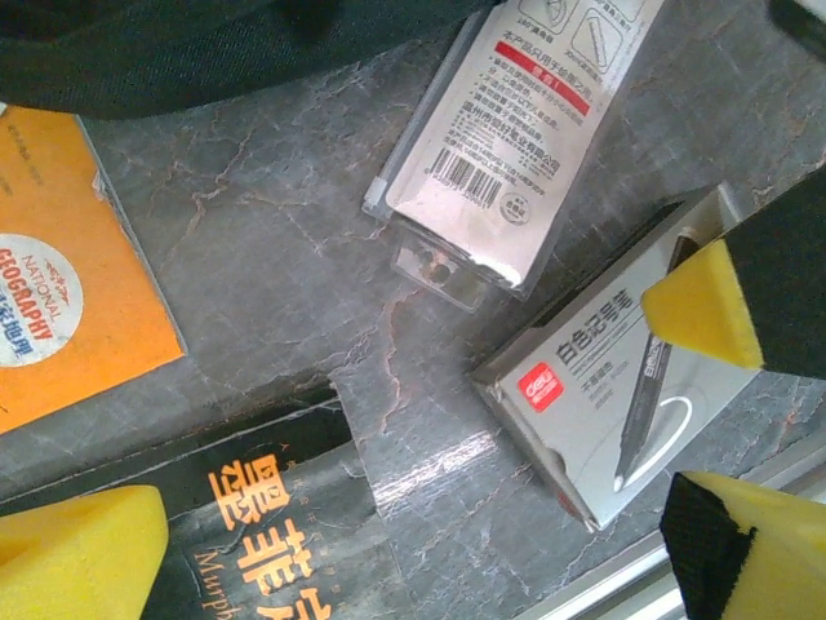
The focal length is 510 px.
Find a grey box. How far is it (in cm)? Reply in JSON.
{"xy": [565, 386], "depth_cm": 21.2}
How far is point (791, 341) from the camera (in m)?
0.121
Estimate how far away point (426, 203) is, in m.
0.224
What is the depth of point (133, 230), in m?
0.206
